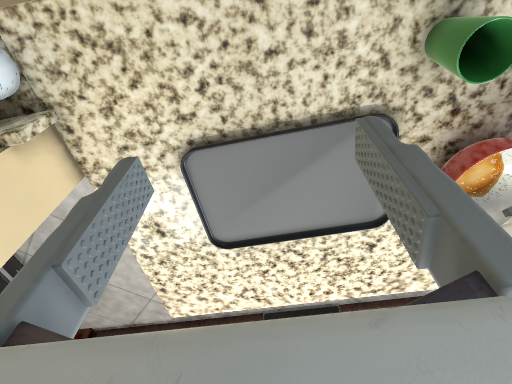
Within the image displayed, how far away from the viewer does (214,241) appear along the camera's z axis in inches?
26.46

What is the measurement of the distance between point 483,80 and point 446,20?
10.8 cm

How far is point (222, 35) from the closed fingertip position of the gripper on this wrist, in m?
0.372

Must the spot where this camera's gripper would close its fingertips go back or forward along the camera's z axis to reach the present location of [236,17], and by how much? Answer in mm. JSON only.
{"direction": "forward", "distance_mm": 284}

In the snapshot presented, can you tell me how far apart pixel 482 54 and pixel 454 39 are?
0.073 metres

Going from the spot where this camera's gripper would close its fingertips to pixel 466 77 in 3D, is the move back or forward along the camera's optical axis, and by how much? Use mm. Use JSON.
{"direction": "forward", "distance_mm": 247}

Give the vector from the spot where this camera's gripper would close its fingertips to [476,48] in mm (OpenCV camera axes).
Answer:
(320, -189, 274)

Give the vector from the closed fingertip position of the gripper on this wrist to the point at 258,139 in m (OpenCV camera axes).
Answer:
(0.009, -0.076, 0.372)

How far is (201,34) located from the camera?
0.441 metres

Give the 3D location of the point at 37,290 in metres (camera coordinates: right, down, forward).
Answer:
(-0.062, 0.028, 0.083)

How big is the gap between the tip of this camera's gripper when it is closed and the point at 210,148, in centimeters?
39.6

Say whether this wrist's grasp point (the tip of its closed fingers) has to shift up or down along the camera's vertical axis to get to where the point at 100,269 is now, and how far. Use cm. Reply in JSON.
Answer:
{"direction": "down", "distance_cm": 4.4}

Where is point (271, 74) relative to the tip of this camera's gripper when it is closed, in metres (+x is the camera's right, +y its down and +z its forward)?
(0.030, -0.173, 0.329)

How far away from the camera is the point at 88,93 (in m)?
0.492

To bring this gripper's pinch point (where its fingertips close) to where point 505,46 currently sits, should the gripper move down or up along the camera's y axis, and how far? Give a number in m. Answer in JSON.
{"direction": "up", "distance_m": 0.170}

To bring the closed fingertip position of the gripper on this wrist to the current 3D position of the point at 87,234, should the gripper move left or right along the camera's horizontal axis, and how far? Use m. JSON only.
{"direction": "left", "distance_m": 0.054}

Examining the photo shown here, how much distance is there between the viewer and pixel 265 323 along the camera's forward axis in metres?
0.048

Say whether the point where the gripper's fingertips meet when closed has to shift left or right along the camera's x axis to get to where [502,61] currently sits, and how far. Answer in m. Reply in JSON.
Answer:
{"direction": "right", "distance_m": 0.323}

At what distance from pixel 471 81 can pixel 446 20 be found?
108mm

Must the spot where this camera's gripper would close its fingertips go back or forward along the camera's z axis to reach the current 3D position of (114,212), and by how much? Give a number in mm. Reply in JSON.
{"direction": "back", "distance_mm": 28}
